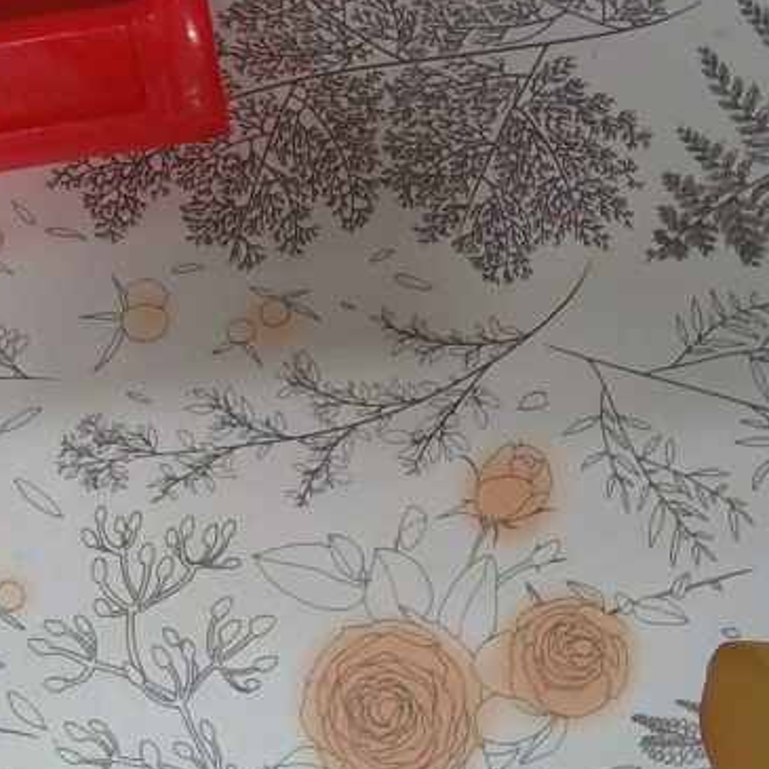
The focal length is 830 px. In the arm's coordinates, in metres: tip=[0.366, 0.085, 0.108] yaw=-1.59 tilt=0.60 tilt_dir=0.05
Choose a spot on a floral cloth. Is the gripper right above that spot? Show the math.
Floral cloth: at (291, 496)
Spot straight below the gripper: (310, 601)
Error right in the image ~ -0.004 m
Error up in the image ~ 0.024 m
Image right, in the arm's axes = (cos(yaw), sin(yaw)) = (cos(-1.59), sin(-1.59)) = (-0.019, -1.000)
Image up, in the arm's axes = (-sin(yaw), cos(yaw)) = (1.000, -0.019)
Move = error right * image right + error up * image up = -0.004 * (-0.019, -1.000) + 0.024 * (1.000, -0.019) = (0.024, 0.004) m
Target = tip + move = (0.366, 0.085) + (0.024, 0.004) = (0.390, 0.089) m
Distance to move = sqrt(0.024**2 + 0.004**2) = 0.024 m
Lined up (within 0.02 m)? 0.024 >= 0.02, so no
